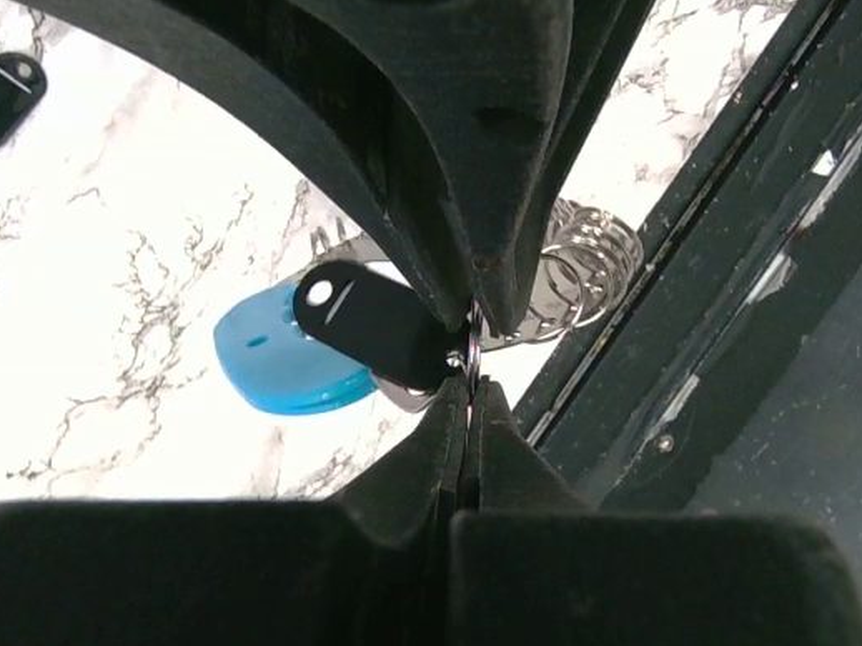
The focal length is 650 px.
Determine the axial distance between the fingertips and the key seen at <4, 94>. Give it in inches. Close to 6.8 inches.
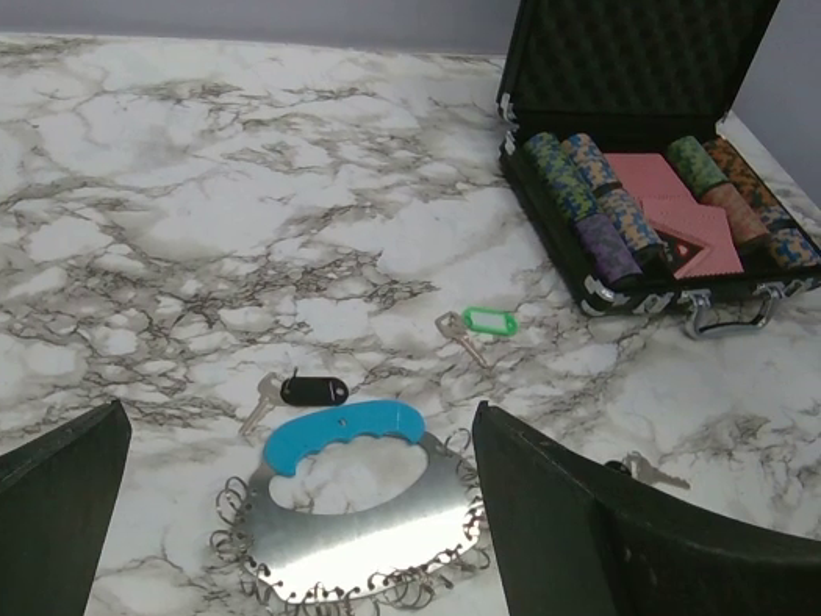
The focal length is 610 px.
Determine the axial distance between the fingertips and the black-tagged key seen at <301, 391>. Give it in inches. Close to 6.5 inches.
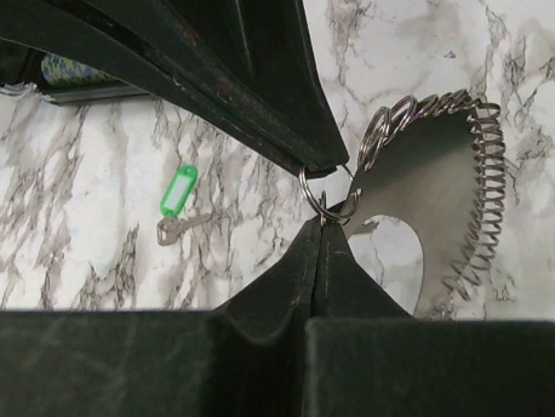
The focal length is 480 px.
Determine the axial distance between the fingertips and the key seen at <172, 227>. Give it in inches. Close to 5.6 inches.
